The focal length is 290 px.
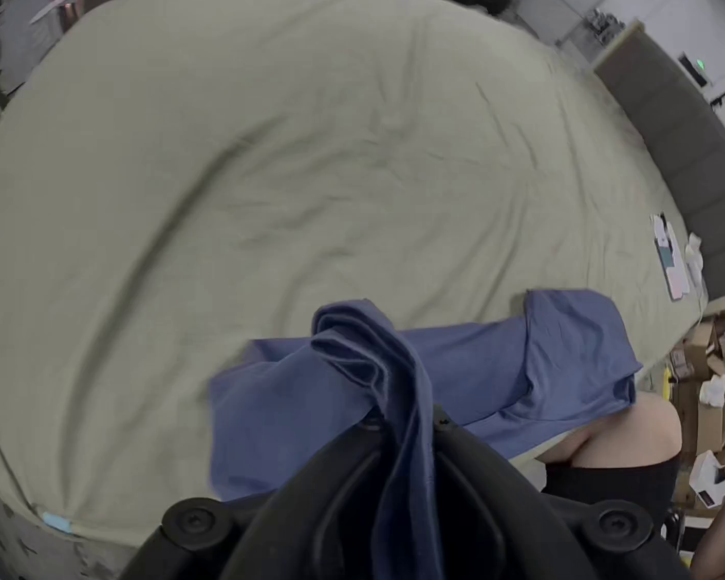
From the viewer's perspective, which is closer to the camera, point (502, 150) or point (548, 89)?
point (502, 150)

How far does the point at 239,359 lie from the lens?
0.232 m

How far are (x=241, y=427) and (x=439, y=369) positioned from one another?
186mm

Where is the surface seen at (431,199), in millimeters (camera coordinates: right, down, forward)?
(81, -109, 332)

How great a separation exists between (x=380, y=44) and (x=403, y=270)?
0.450 metres

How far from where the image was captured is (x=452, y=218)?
1.095 ft

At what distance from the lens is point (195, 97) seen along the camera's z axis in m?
0.284

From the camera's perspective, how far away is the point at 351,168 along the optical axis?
0.312 m

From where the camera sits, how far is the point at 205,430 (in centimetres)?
20.8

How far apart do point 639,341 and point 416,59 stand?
733mm

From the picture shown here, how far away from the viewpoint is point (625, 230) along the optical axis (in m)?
0.500

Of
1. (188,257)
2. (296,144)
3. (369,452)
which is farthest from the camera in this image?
(296,144)

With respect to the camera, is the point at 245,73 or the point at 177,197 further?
the point at 245,73

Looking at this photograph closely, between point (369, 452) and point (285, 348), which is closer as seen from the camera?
point (369, 452)

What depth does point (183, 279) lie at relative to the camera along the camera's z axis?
0.234m

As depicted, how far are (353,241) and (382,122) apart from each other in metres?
0.188

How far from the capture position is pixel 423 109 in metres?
0.381

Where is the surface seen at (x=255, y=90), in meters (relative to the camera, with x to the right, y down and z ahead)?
(-0.150, -0.254, 0.310)

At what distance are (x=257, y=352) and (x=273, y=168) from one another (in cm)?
18.7

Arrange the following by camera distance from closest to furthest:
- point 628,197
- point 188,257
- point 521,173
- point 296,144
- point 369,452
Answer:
point 369,452, point 188,257, point 296,144, point 521,173, point 628,197

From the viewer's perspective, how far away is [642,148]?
66.3cm

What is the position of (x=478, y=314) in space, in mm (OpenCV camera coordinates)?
(128, 28, 304)

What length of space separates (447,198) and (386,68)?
26.8 cm
